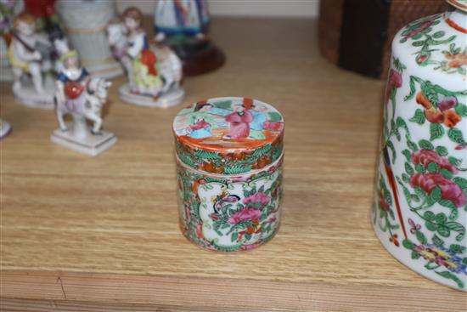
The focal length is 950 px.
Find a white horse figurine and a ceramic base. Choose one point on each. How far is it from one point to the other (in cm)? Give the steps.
White horse figurine: at (160, 51), depth ~ 77.7 cm
Ceramic base: at (84, 143), depth ~ 72.5 cm
Gap across the image ~ 9.3 cm
Depth gap = 77.7 - 72.5 = 5.2 cm
Straight-line distance = sqrt(gap across the image**2 + depth gap**2) = sqrt(9.3**2 + 5.2**2) = 10.7 cm
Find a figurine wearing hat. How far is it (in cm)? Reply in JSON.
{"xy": [71, 82], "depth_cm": 70.0}
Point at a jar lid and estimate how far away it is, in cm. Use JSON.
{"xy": [228, 135], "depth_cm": 58.6}
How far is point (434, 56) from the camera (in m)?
0.553
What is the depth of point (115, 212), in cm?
66.2
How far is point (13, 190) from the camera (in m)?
0.684
